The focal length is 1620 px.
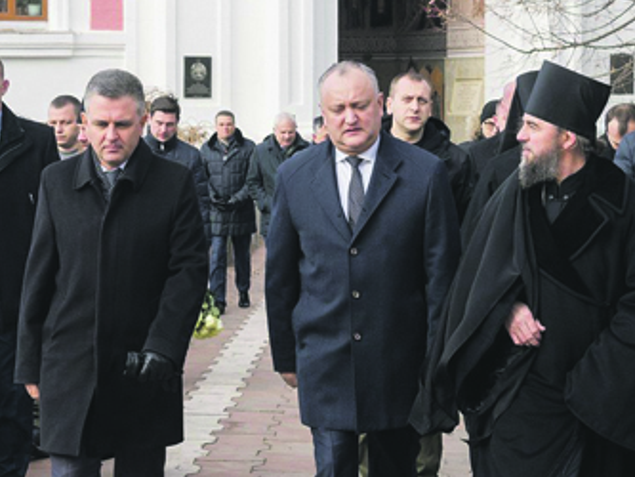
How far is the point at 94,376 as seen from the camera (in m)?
5.61

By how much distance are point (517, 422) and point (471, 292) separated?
1.49 feet

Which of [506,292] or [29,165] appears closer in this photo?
[506,292]

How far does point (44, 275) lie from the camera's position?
5767mm

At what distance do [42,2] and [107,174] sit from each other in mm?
21255

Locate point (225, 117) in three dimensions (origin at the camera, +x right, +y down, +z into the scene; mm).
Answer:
(-932, -1232, 16538)

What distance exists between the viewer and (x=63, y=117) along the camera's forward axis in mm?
9391

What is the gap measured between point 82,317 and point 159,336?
0.92ft

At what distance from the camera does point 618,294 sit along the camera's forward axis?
541cm

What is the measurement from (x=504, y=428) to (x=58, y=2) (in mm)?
21825

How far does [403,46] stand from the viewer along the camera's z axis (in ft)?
108

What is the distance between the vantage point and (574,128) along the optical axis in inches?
212

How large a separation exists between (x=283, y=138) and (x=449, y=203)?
1057cm

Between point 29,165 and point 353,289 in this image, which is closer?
point 353,289

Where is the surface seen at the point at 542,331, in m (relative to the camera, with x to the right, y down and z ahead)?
(0.74, 0.30, 5.33)

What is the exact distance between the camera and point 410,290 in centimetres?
574

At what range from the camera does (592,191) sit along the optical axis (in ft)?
17.7

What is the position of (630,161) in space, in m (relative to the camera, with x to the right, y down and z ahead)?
(1.53, -0.38, 7.94)

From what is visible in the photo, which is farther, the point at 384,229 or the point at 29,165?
the point at 29,165

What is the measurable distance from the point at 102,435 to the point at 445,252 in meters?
1.36

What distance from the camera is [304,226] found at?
5.76 metres
